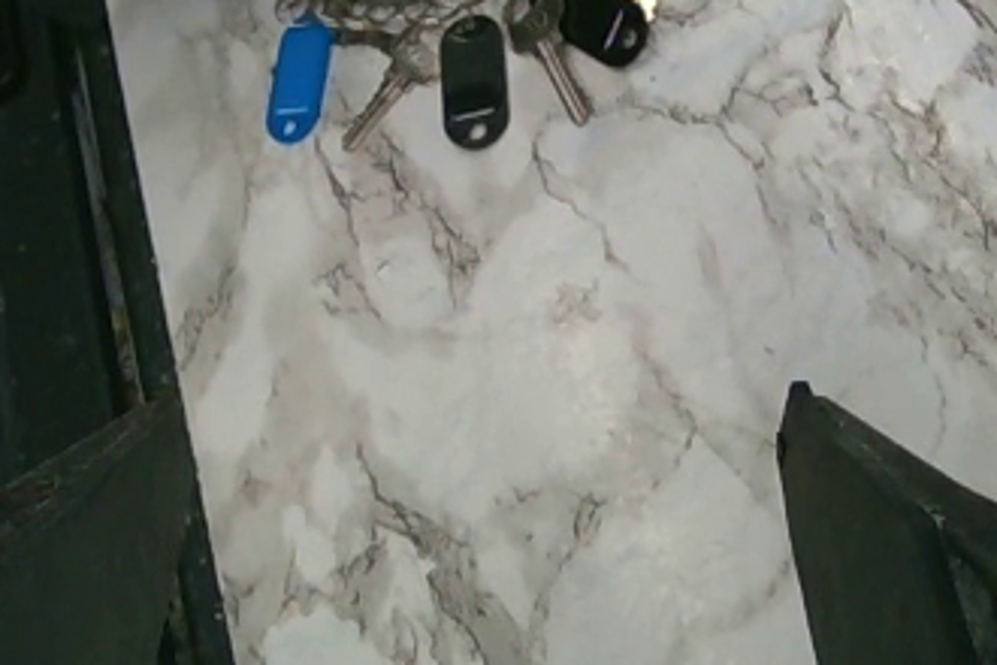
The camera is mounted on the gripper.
[request] Would choosing the black key at (472, 49) be an error if the request was for whichever of the black key at (472, 49) and the blue-capped key at (297, 83) is further left in the image?
[reply] Yes
[request] Pushing the black key at (472, 49) away from the blue-capped key at (297, 83): right or left, camera view?
[reply] Right
